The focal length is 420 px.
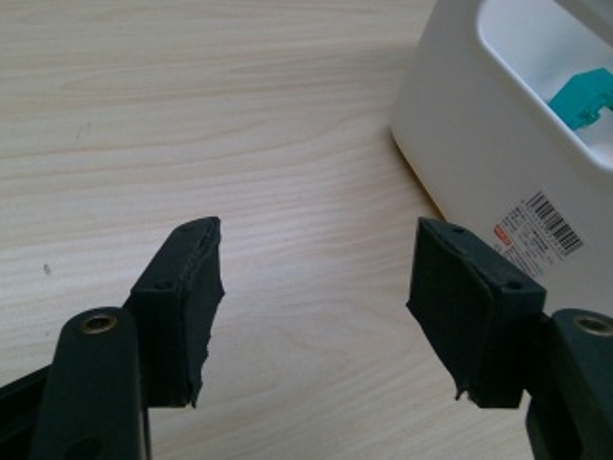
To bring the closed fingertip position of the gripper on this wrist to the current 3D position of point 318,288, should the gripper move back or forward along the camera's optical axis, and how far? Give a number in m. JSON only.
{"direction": "forward", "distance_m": 0.078}

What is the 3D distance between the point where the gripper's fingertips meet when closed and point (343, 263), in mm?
90

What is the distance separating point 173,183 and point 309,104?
10.3 cm

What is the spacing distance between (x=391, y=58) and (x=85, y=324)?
0.29m

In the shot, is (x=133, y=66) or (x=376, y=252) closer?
(x=376, y=252)

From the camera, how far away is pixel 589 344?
2.62 inches

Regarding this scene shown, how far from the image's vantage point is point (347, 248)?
20.7 centimetres

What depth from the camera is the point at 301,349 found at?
6.87 inches

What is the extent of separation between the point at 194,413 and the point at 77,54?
22.1 centimetres

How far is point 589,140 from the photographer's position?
293mm

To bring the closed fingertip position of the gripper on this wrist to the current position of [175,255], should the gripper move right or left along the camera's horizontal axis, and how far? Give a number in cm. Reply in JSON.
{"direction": "left", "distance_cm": 2.9}

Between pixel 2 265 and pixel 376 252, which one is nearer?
pixel 2 265

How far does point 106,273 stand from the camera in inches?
6.85

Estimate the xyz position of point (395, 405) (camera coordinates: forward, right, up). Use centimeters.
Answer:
(17.1, 3.6, -7.1)

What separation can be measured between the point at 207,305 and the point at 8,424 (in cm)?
3.9

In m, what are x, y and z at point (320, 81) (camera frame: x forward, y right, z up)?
(0.276, 0.009, 0.098)

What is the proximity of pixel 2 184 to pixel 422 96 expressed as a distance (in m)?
0.21

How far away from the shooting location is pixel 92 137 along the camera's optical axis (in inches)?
8.37

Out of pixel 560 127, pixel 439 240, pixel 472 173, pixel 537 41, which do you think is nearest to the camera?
pixel 439 240

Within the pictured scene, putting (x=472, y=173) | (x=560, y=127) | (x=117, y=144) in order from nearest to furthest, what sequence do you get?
(x=560, y=127) < (x=472, y=173) < (x=117, y=144)

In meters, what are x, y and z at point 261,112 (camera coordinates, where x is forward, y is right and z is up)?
(0.249, -0.027, 0.071)

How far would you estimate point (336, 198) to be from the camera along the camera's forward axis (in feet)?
0.73

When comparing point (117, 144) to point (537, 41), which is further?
point (537, 41)

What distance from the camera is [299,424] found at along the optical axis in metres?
0.16

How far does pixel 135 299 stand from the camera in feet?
0.23

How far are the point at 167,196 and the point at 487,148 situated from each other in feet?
0.48

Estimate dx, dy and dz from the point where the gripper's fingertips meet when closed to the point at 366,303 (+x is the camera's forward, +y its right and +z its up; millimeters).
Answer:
(79, 25, -26)
